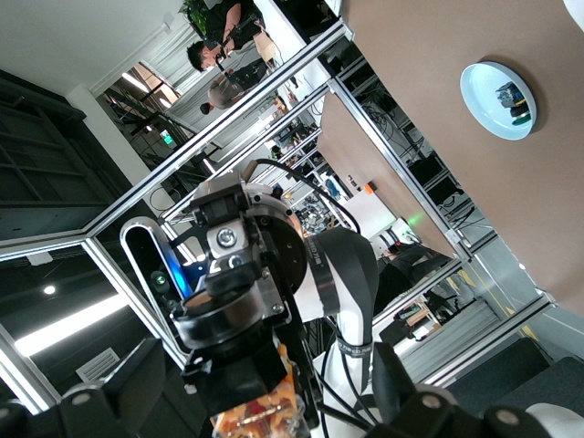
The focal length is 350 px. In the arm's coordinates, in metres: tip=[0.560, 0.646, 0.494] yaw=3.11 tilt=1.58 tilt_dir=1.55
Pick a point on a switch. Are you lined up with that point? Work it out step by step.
Switch: at (260, 415)
Going straight down, the gripper lands at: (281, 341)
Gap right in the picture: about 0.008 m, after correcting for the viewing angle (in raw pixels, the point is left of the landing spot)
Gap up in the picture: about 0.028 m, after correcting for the viewing angle (in raw pixels, the point is below the landing spot)
Picture right, in the arm's axes = (cos(yaw), sin(yaw)) = (cos(3.11), sin(3.11)) = (-1.000, 0.032)
Picture up, in the arm's axes = (-sin(yaw), cos(yaw)) = (-0.032, -1.000)
Move = gap right * picture right + gap up * picture up = 0.008 * (-1.000, 0.032) + 0.028 * (-0.032, -1.000) = (-0.009, -0.028) m
Goal = tip + move = (0.560, 0.646) + (-0.009, -0.028) = (0.551, 0.618) m
Length of the move = sqrt((-0.009)^2 + (-0.028)^2) = 0.029 m
Lined up (within 0.02 m)? 0.029 >= 0.02, so no
